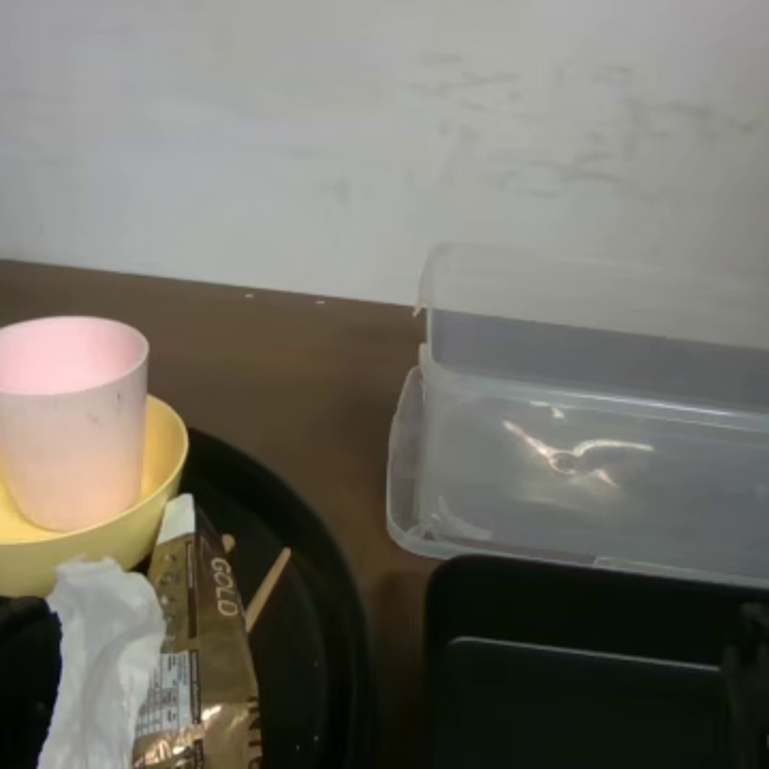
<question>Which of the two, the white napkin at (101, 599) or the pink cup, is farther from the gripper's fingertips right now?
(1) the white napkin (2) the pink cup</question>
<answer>2</answer>
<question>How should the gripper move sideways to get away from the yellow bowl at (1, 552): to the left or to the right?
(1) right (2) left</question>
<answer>1</answer>
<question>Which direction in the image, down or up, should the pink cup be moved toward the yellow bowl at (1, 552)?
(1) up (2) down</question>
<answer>2</answer>
